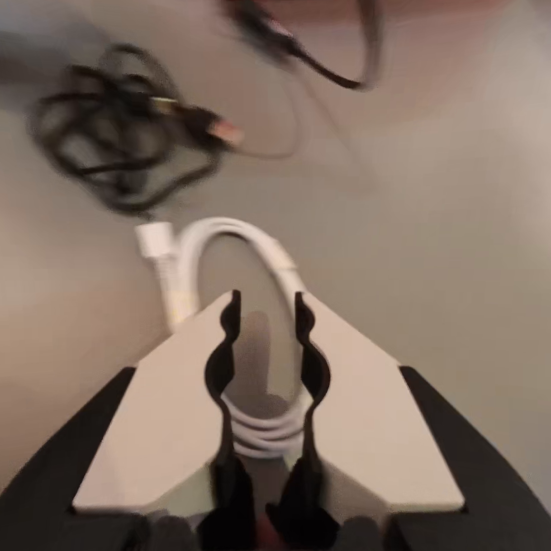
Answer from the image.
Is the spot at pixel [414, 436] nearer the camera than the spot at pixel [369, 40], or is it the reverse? spot at pixel [414, 436]
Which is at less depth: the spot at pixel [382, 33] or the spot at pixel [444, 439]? spot at pixel [444, 439]
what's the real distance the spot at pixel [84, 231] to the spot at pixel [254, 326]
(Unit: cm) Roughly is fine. 9
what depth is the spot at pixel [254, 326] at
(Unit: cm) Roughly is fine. 17
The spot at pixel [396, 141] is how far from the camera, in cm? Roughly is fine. 25
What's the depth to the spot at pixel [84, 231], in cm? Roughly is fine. 18
